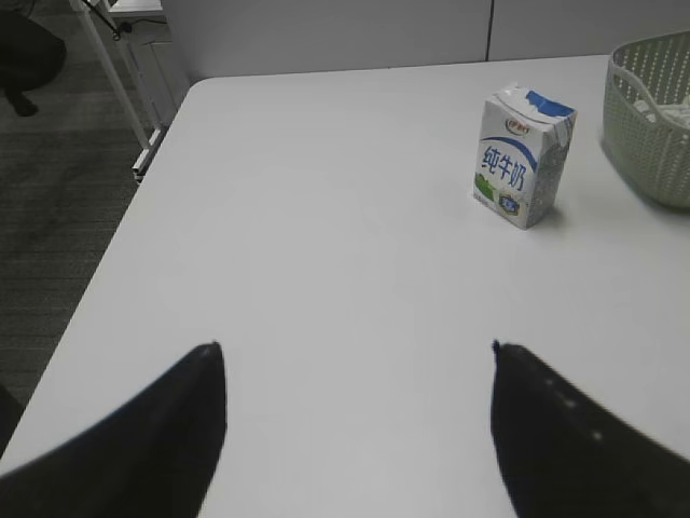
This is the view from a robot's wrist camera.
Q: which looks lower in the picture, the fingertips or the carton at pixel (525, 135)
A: The fingertips
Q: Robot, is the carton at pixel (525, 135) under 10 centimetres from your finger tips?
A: No
